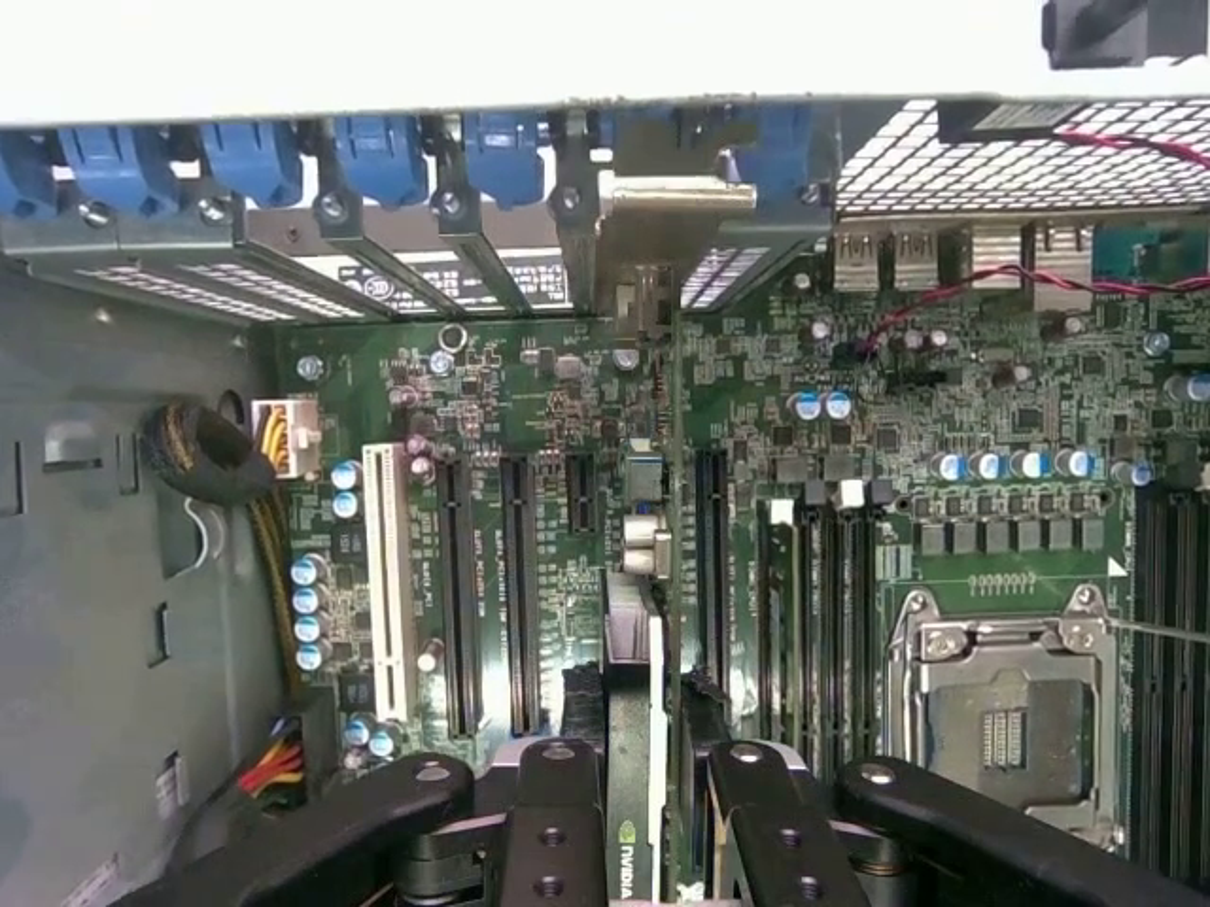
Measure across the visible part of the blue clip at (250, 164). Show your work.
Physical size ≈ 1.4 cm
Edges: (209, 167), (301, 162)
Size in the image = √((301 − 209)² + (167 − 162)²) = 92 px
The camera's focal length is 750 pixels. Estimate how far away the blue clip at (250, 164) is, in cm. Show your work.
Distance from the camera = focal length × physical size / size in the image = 750 × 1.4 / 92 = 11.4 cm
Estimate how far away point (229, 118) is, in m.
0.086
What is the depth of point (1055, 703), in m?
0.242
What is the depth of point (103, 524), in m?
0.163
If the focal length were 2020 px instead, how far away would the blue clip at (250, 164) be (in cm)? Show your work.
Distance from the camera = focal length × physical size / size in the image = 2020 × 1.4 / 92 = 30.7 cm
